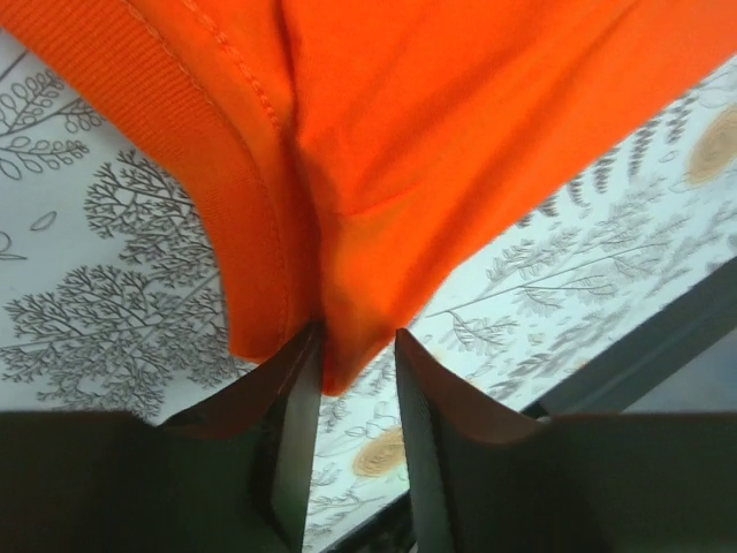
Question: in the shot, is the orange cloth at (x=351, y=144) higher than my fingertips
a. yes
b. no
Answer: a

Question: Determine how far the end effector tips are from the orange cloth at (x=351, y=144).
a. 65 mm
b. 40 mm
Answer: a

